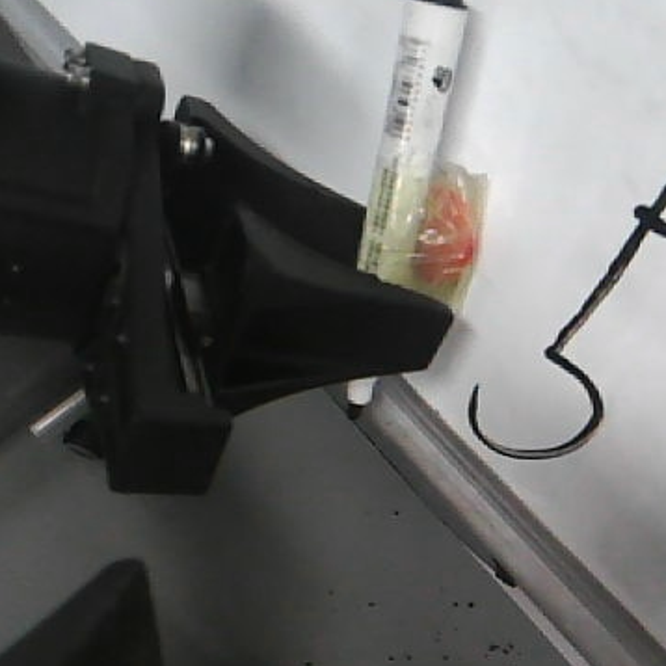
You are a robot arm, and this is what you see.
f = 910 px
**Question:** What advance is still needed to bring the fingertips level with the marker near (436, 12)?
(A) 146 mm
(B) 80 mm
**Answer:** A

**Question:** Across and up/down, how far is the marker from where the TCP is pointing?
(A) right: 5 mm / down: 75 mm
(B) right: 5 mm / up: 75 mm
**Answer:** B

